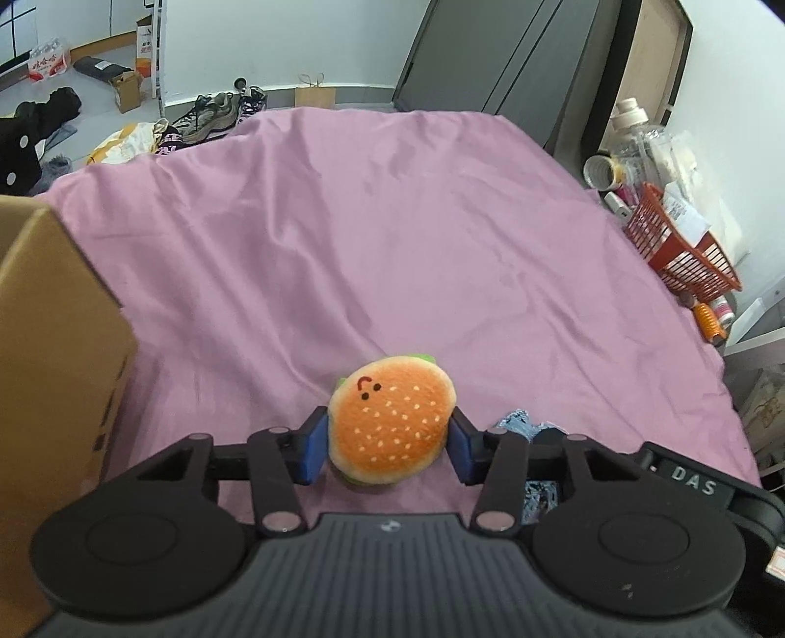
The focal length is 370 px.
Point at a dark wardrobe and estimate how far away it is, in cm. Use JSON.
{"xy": [490, 53], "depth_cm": 87.2}
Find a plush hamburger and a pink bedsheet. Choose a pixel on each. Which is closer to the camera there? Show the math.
Plush hamburger: pixel (391, 422), depth ≈ 13.3 cm
Pink bedsheet: pixel (393, 235), depth ≈ 25.0 cm
Depths: 13.3 < 25.0
Closer: plush hamburger
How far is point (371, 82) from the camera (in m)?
1.19
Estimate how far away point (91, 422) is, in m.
0.10
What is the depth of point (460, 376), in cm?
20.7
